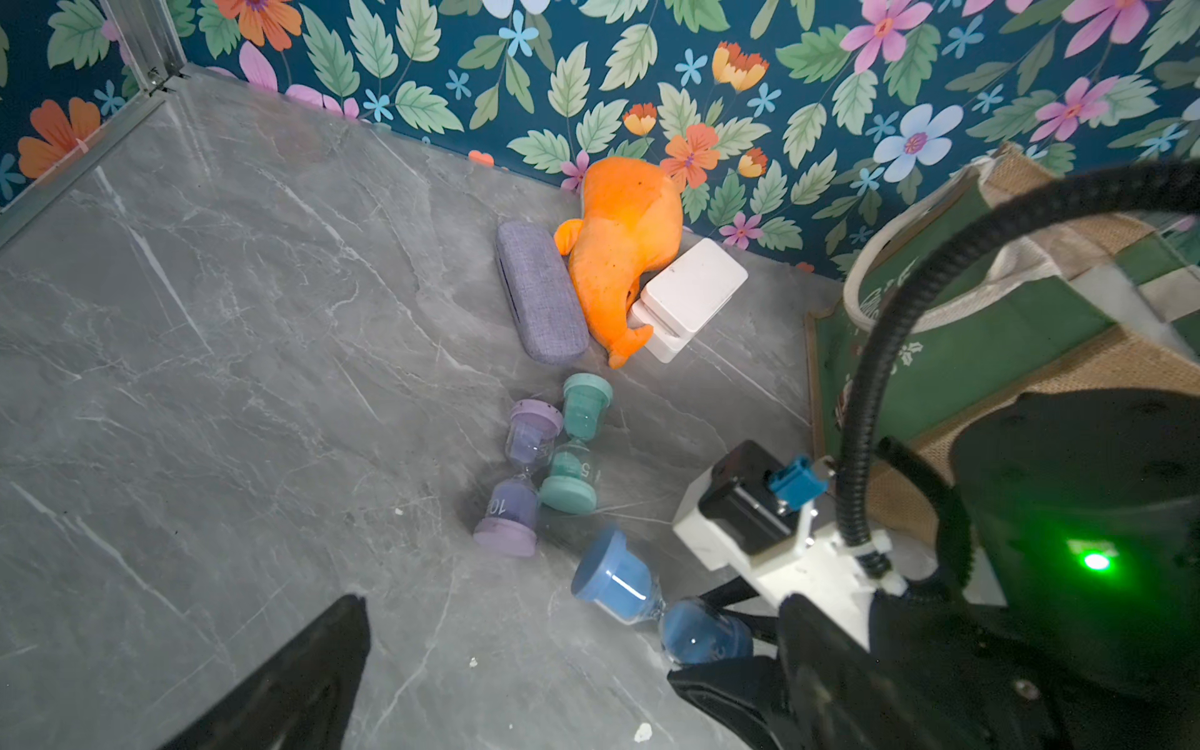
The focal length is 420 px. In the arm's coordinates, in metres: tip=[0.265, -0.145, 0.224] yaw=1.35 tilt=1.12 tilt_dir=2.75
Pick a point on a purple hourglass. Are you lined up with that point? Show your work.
Purple hourglass: pixel (520, 481)
Going straight down, the gripper lands at: (466, 666)
Error right in the picture: about 0.019 m
Error up in the picture: about 0.104 m
Picture right, in the arm's axes = (cos(yaw), sin(yaw)) = (cos(1.35), sin(1.35)) = (0.219, 0.976)
Picture up, in the arm's axes = (-sin(yaw), cos(yaw)) = (-0.976, 0.219)
Move = error right * picture right + error up * picture up = 0.019 * (0.219, 0.976) + 0.104 * (-0.976, 0.219) = (-0.097, 0.041) m
New position = tip + move = (0.265, -0.145) + (-0.097, 0.041) = (0.168, -0.104) m
Distance to move = sqrt((-0.097)^2 + 0.041^2) = 0.105 m
Lined up (within 0.02 m)? 0.105 >= 0.02, so no
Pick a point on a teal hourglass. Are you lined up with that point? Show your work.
Teal hourglass: pixel (578, 448)
Going straight down, the gripper lands at: (466, 666)
Error right in the picture: about 0.062 m
Error up in the picture: about 0.135 m
Picture right, in the arm's axes = (cos(yaw), sin(yaw)) = (cos(1.35), sin(1.35)) = (0.219, 0.976)
Picture up, in the arm's axes = (-sin(yaw), cos(yaw)) = (-0.976, 0.219)
Move = error right * picture right + error up * picture up = 0.062 * (0.219, 0.976) + 0.135 * (-0.976, 0.219) = (-0.118, 0.090) m
New position = tip + move = (0.265, -0.145) + (-0.118, 0.090) = (0.147, -0.055) m
Distance to move = sqrt((-0.118)^2 + 0.090^2) = 0.148 m
Lined up (within 0.02 m)? 0.148 >= 0.02, so no
